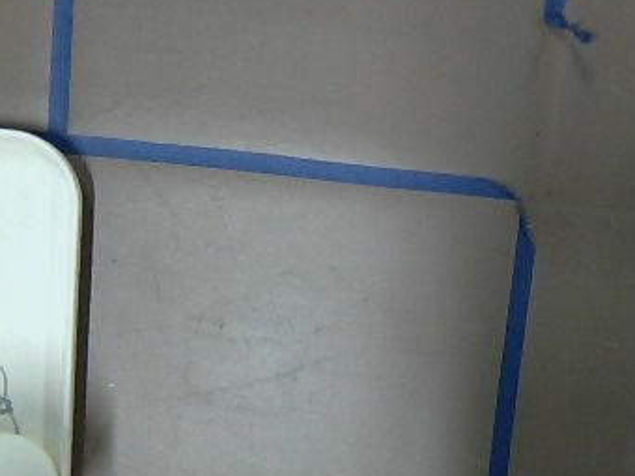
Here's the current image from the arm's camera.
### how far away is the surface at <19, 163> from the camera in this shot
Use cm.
About 45.9 cm.

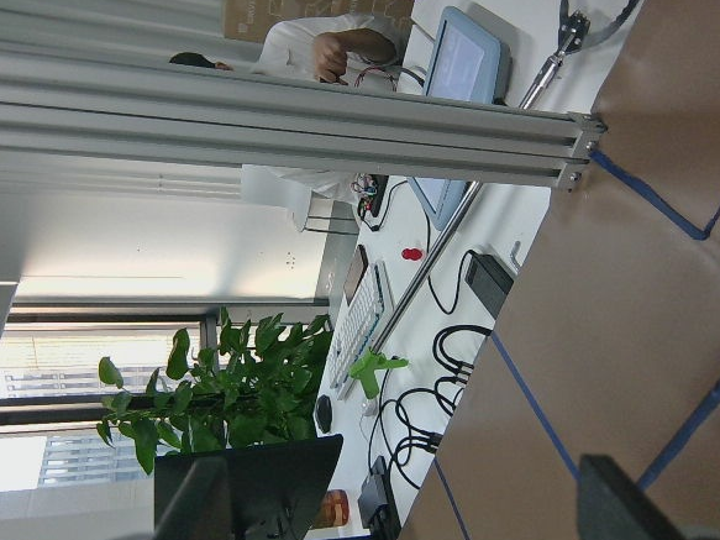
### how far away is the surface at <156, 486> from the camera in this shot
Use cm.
About 94.3 cm.

